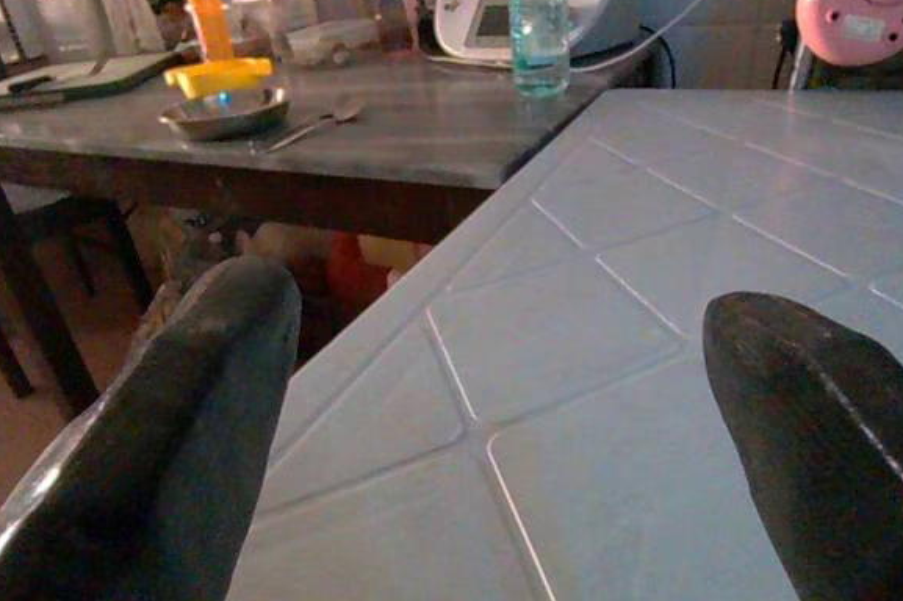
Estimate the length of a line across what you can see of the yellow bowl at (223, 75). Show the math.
Real size ≈ 13.6 cm
Opposite edges: (169, 85), (271, 67)
Apparent size = √((271 - 169)² + (85 - 67)²) = 104 px
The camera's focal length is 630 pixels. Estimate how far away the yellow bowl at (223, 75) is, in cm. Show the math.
Depth = focal length · real size / apparent size = 630 · 13.6 / 104 = 82.4 cm
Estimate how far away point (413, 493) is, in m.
0.216
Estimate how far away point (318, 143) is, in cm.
64.7
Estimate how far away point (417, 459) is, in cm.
23.0
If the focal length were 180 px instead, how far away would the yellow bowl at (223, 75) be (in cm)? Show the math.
Depth = focal length · real size / apparent size = 180 · 13.6 / 104 = 23.5 cm
